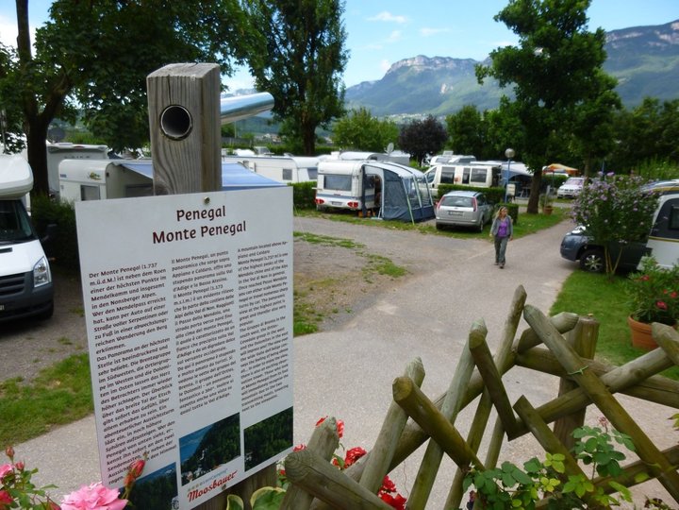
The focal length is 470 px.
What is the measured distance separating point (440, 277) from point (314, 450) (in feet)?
33.6

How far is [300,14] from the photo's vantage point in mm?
31922

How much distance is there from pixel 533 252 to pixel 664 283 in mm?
8383

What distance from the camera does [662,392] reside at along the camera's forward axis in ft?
7.66

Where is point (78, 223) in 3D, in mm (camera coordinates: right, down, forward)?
(-667, -81, 1207)

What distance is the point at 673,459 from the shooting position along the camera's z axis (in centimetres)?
246

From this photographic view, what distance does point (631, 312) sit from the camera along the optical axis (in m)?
7.50

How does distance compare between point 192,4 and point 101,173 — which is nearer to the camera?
point 192,4

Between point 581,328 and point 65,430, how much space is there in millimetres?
4588

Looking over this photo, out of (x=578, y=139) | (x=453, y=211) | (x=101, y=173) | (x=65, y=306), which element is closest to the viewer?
(x=65, y=306)

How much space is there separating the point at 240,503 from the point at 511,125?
71.0 ft

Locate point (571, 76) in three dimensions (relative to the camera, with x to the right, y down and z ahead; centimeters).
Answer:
(964, -740, 1966)

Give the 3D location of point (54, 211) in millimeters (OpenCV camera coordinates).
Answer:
(-6486, -997, 10734)

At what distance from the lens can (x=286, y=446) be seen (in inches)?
75.1

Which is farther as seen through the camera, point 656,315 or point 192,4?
point 192,4

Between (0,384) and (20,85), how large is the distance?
6135 mm

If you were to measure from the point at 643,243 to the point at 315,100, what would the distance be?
2637 centimetres

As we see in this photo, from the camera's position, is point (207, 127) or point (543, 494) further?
point (543, 494)

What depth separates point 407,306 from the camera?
9.09m

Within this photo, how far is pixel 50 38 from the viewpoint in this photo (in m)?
7.74

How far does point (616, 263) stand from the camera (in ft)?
37.2

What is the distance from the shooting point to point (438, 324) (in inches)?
319

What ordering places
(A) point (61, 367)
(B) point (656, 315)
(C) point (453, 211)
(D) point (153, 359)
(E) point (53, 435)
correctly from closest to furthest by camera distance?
1. (D) point (153, 359)
2. (E) point (53, 435)
3. (A) point (61, 367)
4. (B) point (656, 315)
5. (C) point (453, 211)
